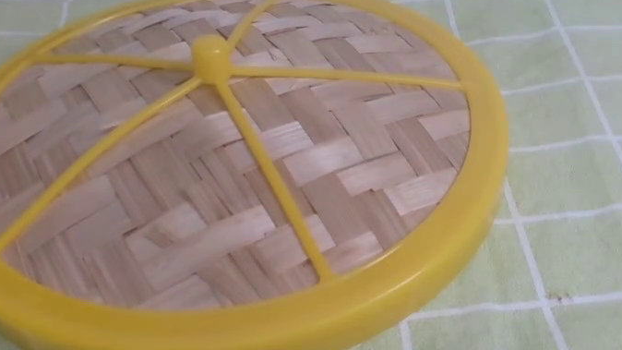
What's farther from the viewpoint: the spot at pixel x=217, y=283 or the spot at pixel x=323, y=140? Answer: spot at pixel x=323, y=140
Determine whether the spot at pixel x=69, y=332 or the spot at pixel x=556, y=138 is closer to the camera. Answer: spot at pixel x=69, y=332
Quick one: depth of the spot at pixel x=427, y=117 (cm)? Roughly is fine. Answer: 33
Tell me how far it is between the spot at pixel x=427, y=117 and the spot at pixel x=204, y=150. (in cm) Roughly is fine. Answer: 9
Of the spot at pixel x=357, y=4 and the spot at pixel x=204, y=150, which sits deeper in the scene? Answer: spot at pixel x=357, y=4
